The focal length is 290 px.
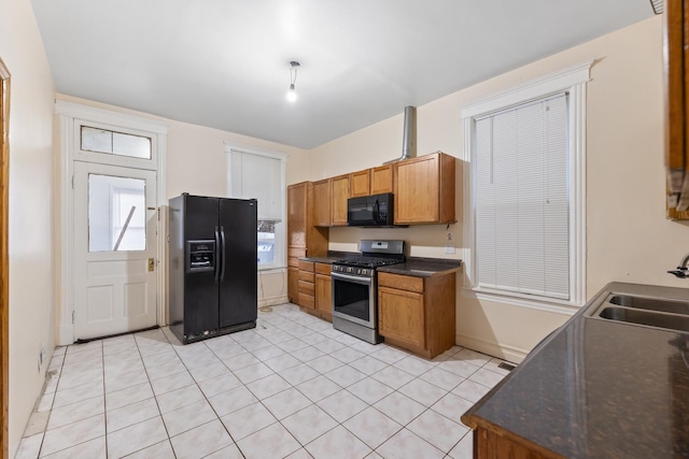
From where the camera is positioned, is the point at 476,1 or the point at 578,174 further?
the point at 578,174

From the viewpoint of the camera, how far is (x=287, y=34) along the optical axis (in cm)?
237

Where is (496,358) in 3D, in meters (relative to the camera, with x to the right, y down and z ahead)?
(1.54, 1.31, 2.97)

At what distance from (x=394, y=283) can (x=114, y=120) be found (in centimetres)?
395

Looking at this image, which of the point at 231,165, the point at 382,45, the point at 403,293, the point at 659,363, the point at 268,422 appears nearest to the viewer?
the point at 659,363

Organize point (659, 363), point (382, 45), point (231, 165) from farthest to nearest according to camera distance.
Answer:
point (231, 165)
point (382, 45)
point (659, 363)

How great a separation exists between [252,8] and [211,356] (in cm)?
316

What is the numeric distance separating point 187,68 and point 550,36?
3.22m

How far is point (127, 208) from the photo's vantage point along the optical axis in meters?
3.77

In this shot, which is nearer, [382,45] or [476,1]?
[476,1]

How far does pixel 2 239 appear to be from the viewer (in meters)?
1.50

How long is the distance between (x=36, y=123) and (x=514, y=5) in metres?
3.71

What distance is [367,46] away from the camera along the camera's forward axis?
8.24 ft

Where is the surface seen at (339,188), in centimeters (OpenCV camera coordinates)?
(-7, -63, 451)

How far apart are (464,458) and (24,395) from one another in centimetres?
279

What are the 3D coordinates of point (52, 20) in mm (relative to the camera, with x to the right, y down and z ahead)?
(-2199, -1572, 2211)

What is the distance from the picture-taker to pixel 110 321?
142 inches

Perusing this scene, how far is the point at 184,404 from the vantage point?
7.34 feet

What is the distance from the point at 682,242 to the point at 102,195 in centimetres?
562

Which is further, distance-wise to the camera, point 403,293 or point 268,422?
point 403,293

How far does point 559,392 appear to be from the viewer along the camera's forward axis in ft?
2.46

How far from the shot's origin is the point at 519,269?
9.44 feet

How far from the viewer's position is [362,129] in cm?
456
